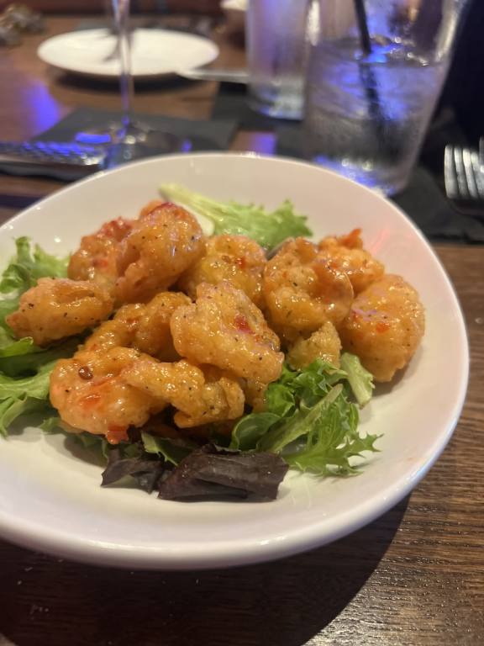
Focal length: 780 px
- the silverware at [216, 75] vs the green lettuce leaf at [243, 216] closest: green lettuce leaf
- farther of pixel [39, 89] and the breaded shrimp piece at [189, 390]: pixel [39, 89]
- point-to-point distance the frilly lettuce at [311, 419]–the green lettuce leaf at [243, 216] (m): 0.144
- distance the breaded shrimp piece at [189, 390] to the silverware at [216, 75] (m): 0.442
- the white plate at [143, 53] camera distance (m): 0.771
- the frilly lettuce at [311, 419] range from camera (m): 0.345
